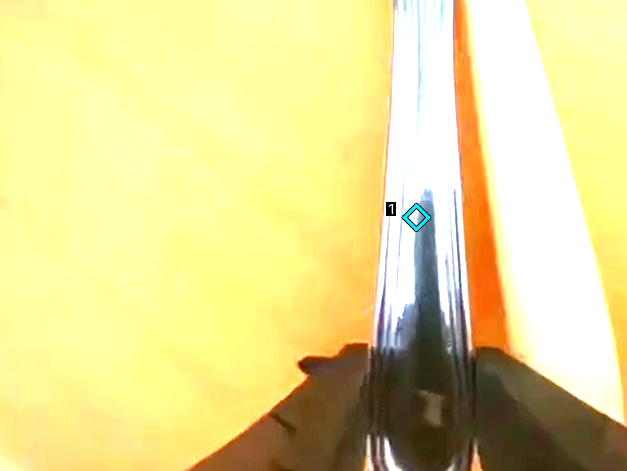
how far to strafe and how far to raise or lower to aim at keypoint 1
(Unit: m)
Left 0.003 m, then up 0.029 m
